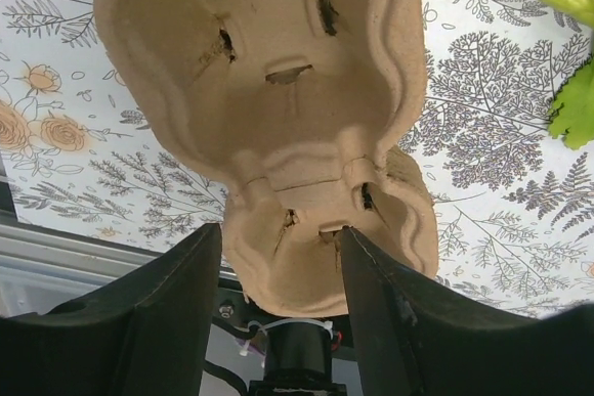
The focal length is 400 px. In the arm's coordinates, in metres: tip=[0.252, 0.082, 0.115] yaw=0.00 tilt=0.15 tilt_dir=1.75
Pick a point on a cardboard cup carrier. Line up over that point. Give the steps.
Cardboard cup carrier: at (271, 90)
Spot straight below the gripper: (282, 179)
Offset right in the image ≈ -0.006 m
Offset up in the image ≈ 0.023 m
Image right, in the arm's axes = (cos(yaw), sin(yaw)) = (cos(0.00), sin(0.00)) = (1.000, 0.000)
Image up, in the arm's axes = (-sin(yaw), cos(yaw)) = (0.000, 1.000)
Move = offset right * image right + offset up * image up = -0.006 * (1.000, 0.000) + 0.023 * (0.000, 1.000) = (-0.006, 0.023) m
New position = tip + move = (0.252, 0.082) + (-0.006, 0.023) = (0.246, 0.105) m
Length of the move = sqrt((-0.006)^2 + 0.023^2) = 0.024 m
Lined up before the move (within 0.02 m)? 0.024 >= 0.02, so no
